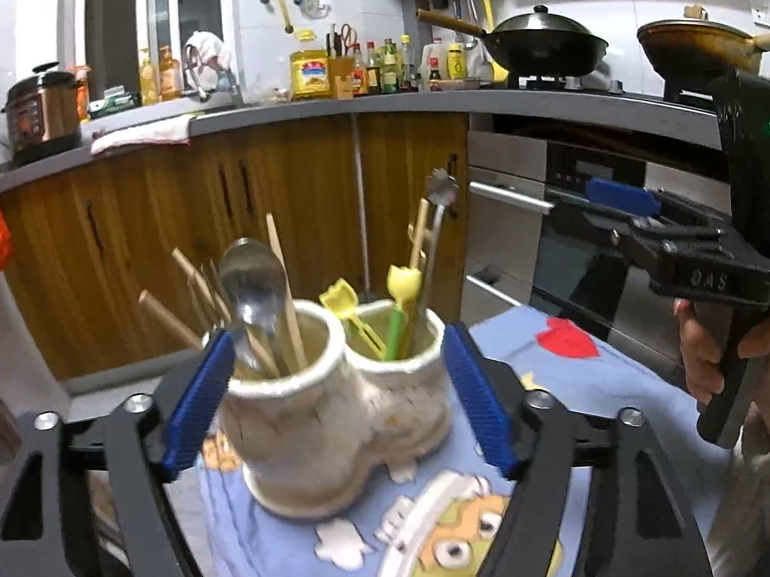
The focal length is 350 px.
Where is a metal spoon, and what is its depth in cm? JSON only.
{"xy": [253, 275], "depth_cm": 19.5}
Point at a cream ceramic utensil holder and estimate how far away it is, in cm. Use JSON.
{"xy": [300, 432], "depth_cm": 16.8}
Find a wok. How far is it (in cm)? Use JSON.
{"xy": [538, 44], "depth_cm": 62.4}
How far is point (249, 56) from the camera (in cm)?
135.4
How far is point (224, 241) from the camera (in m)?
1.010
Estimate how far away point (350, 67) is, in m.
1.324
